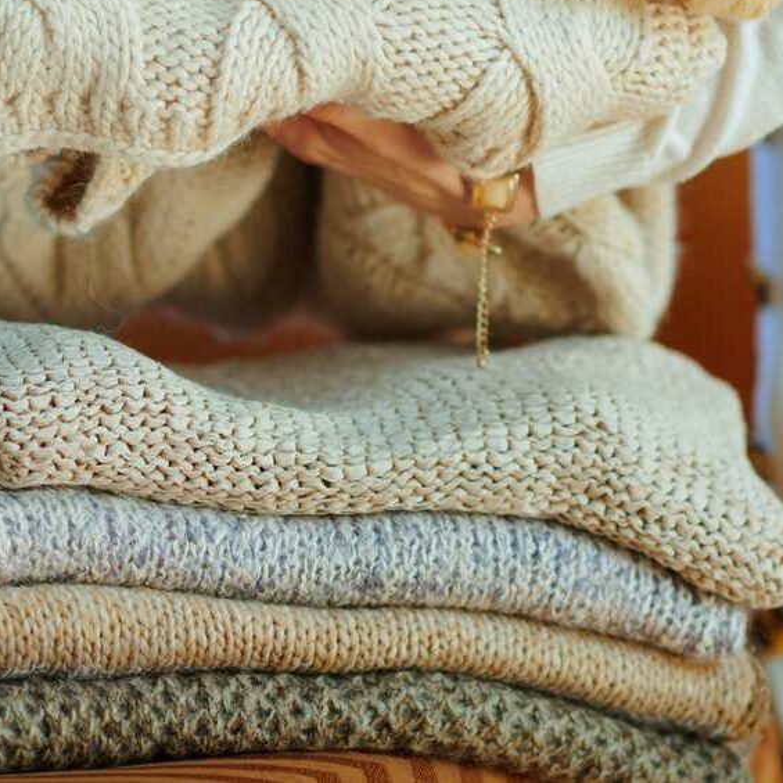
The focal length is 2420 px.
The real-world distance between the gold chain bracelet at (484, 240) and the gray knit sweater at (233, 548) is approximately 17.5 cm.
